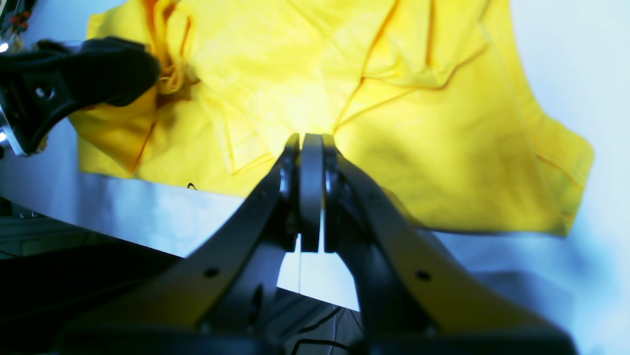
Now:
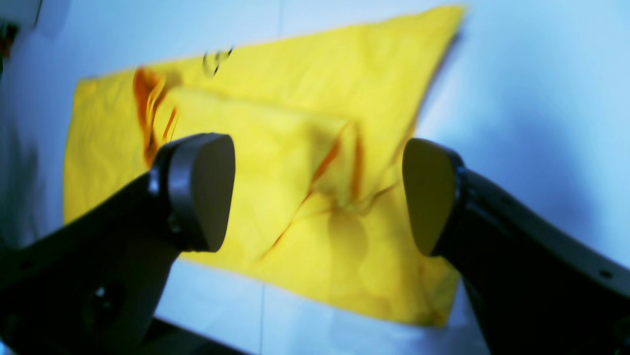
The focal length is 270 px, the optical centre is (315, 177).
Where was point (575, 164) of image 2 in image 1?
out of view
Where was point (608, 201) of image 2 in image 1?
out of view
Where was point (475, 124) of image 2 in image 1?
out of view
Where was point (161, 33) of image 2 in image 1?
out of view
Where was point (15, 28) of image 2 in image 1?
out of view
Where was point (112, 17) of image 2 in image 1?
out of view
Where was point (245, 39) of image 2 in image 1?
out of view
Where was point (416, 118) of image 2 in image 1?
out of view
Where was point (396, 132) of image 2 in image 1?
out of view
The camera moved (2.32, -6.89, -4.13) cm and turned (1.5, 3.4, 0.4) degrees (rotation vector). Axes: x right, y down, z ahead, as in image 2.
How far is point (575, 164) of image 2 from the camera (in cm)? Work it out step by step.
Match in image 1: out of view, so can't triangulate
Estimated depth ~ 15.7 cm
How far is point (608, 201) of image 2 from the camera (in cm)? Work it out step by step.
Match in image 1: out of view, so can't triangulate
Estimated depth ~ 14.9 cm
